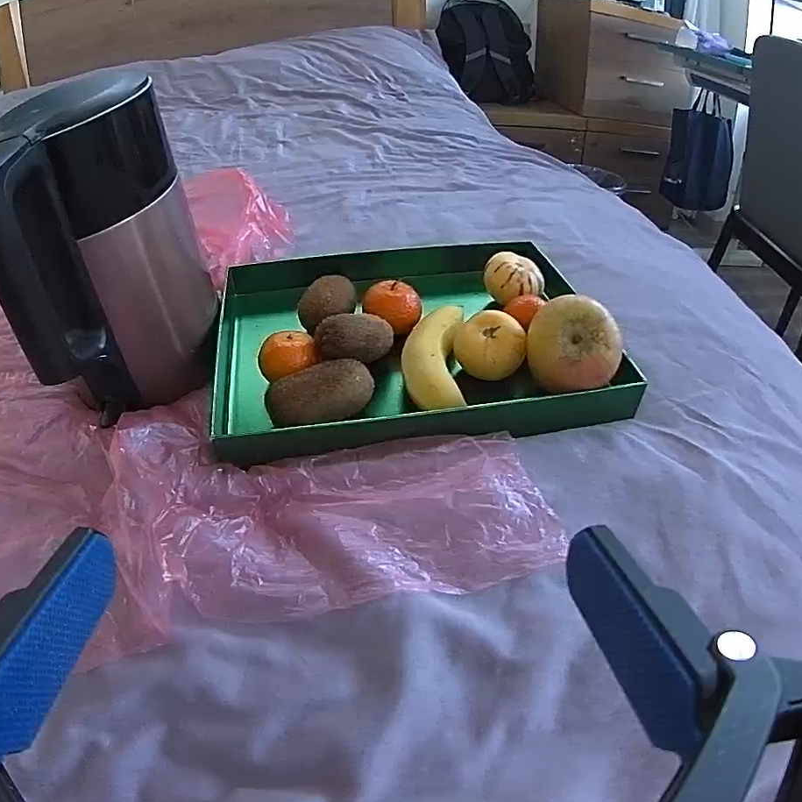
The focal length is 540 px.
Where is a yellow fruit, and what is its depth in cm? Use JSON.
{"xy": [489, 345], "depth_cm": 36.3}
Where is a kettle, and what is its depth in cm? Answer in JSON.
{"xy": [93, 244], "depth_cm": 30.4}
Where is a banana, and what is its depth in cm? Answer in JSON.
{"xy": [429, 358], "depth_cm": 36.2}
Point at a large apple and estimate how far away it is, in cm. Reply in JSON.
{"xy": [572, 344], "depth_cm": 33.5}
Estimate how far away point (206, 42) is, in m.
1.529
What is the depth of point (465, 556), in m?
0.263
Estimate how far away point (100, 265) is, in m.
0.314
